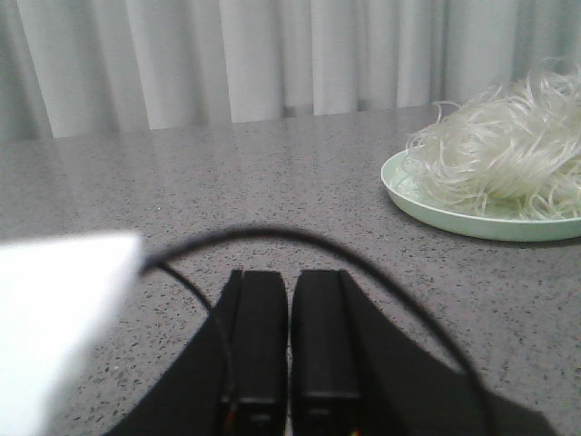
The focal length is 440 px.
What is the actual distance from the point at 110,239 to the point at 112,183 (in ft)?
0.494

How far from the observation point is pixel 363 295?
101 mm

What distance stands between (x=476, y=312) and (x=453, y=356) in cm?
3.5

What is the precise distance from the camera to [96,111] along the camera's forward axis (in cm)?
73.9

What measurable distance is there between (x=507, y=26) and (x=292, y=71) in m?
0.324

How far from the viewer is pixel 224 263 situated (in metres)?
0.308

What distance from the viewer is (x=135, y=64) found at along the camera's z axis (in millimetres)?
684

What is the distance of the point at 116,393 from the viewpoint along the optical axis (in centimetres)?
21.0

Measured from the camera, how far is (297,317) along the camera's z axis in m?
0.099

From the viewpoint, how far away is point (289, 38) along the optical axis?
0.693 metres

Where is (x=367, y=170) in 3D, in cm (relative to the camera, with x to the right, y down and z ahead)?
(7.8, -2.8, 45.5)

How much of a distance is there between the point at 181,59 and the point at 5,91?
287mm

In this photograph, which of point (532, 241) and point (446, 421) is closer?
point (446, 421)

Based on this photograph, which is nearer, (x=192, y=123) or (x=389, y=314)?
(x=389, y=314)

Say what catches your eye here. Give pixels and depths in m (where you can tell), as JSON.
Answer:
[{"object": "plate", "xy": [454, 221], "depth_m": 0.307}, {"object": "black cable", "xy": [273, 232]}]

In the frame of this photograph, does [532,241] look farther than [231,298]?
Yes

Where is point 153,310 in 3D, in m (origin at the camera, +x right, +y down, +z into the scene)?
(-0.082, 0.067, 0.267)

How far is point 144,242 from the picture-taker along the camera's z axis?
1.159 feet
